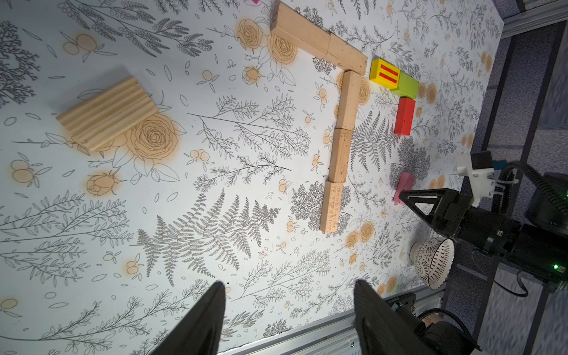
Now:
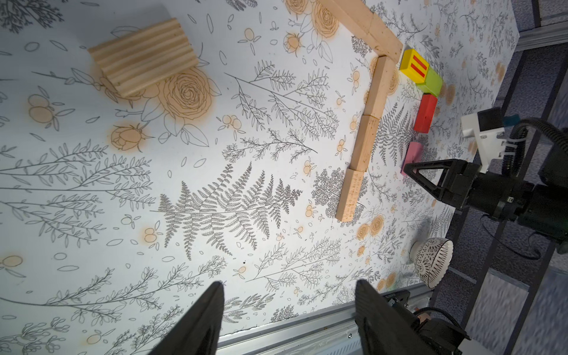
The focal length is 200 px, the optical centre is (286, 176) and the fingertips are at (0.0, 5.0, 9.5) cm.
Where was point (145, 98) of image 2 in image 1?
[114, 147]
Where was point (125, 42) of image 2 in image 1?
[89, 105]
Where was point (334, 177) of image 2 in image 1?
[313, 191]
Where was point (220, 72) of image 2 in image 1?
[183, 113]
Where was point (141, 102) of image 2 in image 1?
[111, 151]
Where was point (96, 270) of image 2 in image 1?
[84, 304]
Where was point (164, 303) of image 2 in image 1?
[152, 328]
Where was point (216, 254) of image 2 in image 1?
[198, 278]
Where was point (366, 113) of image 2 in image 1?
[338, 126]
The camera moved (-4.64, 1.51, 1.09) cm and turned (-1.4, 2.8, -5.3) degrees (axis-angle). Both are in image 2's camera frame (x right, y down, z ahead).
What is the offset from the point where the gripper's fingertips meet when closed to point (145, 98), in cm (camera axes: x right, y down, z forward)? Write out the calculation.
Match in image 1: (114, 147)
Lens distortion: small
Corrected for the turn = (114, 147) rotated by (1.4, -2.8, 5.3) degrees = (99, 124)
Parallax in x = 99 − 145 = -46 px
Pixels from centre = 99 − 286 = -187 px
Depth = (focal length × move right − pixels from centre × move ahead) / parallax = (200 × (-4.64) − (-187) × 1.09) / (-46) = (-928 − (-203.83)) / (-46) = -724.17 / (-46) = 15.7 cm
Right of the camera ≈ -11.2 cm
Down from the camera ≈ -5.8 cm
From the fingertips = (right, down, depth) − fingertips = (-11.2, -5.8, 15.7) − (0.0, 5.0, 9.5) = (-11.2, -10.8, 6.2) cm
Would closing now pinch that exact spot? no
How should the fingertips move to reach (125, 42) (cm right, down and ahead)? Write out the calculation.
Match in image 1: (89, 105)
Lens distortion: small
Corrected for the turn = (89, 105) rotated by (1.4, -2.8, 5.3) degrees = (75, 76)
Parallax in x = 75 − 125 = -50 px
Pixels from centre = 75 − 286 = -211 px
Depth = (focal length × move right − pixels from centre × move ahead) / parallax = (200 × (-4.64) − (-211) × 1.09) / (-50) = (-928 − (-229.99)) / (-50) = -698.01 / (-50) = 14.0 cm
Right of the camera ≈ -11.3 cm
Down from the camera ≈ -8.8 cm
From the fingertips = (right, down, depth) − fingertips = (-11.3, -8.8, 14.0) − (0.0, 5.0, 9.5) = (-11.3, -13.8, 4.5) cm
Would closing now pinch that exact spot? no
